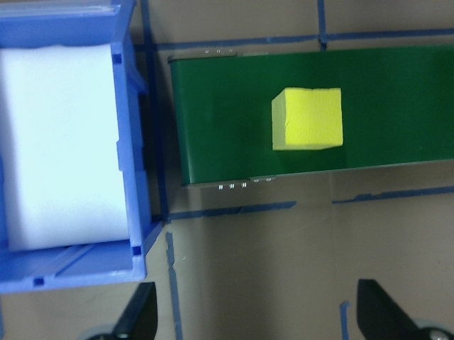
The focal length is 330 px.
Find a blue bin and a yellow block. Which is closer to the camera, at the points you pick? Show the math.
Blue bin: pixel (30, 25), depth ≈ 38.2 cm
Yellow block: pixel (306, 115), depth ≈ 33.6 cm
Compare the depths: 33.6 < 38.2
Answer: yellow block
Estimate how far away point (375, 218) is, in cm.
47.4
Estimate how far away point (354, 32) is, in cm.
46.9
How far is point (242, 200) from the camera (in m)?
0.462
